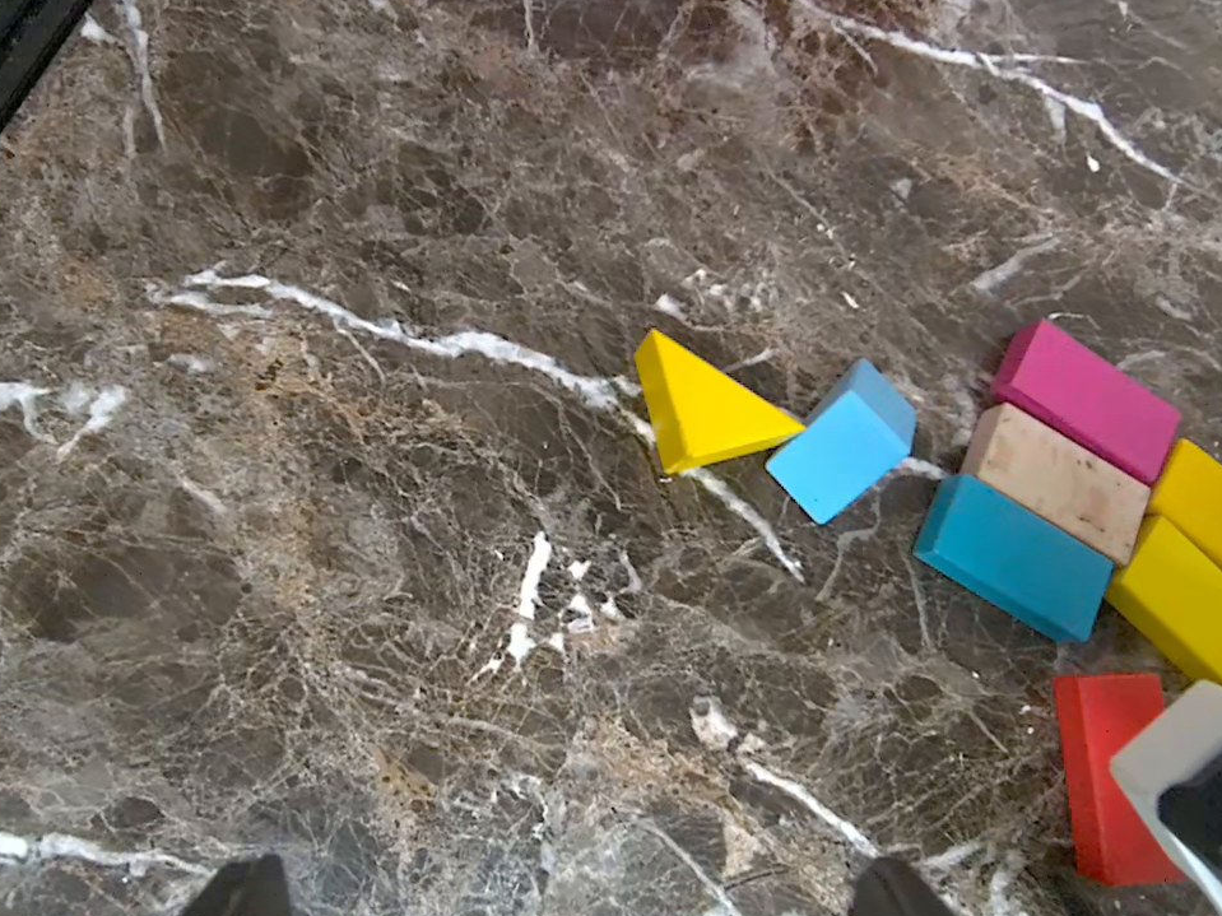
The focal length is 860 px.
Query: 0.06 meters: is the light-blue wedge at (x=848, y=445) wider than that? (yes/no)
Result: No
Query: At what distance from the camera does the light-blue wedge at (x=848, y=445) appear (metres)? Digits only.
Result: 0.285
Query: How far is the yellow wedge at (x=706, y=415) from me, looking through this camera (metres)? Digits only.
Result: 0.269
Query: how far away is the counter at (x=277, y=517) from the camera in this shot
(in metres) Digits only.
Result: 0.275
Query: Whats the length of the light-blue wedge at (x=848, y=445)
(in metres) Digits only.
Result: 0.049
